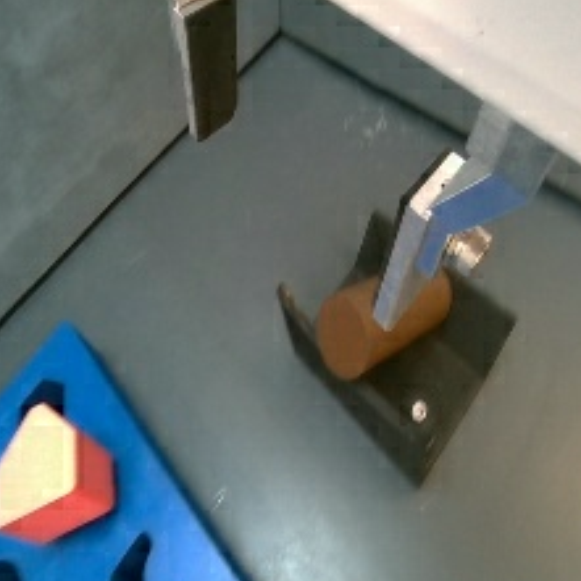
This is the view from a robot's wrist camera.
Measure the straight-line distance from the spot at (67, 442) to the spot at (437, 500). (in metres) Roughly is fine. 0.24 metres
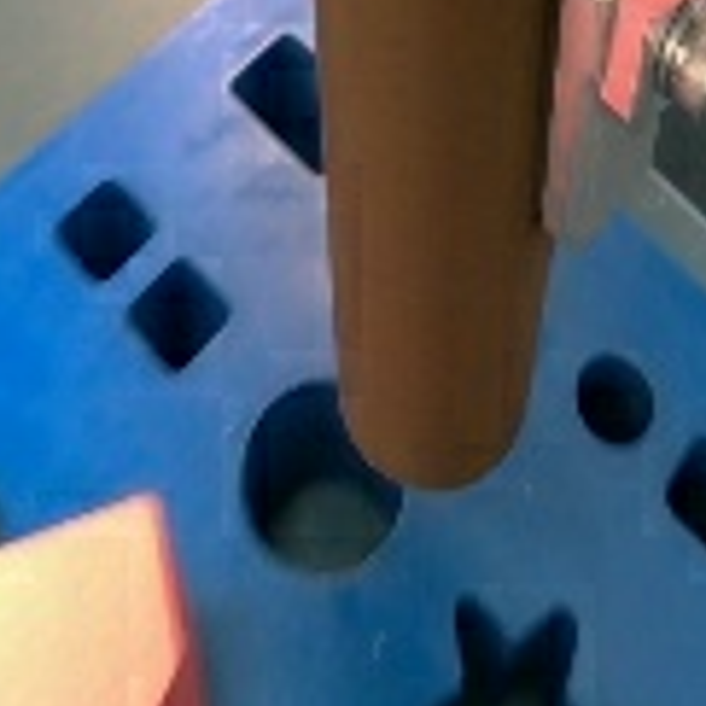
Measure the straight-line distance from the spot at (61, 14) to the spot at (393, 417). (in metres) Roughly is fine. 0.27 metres
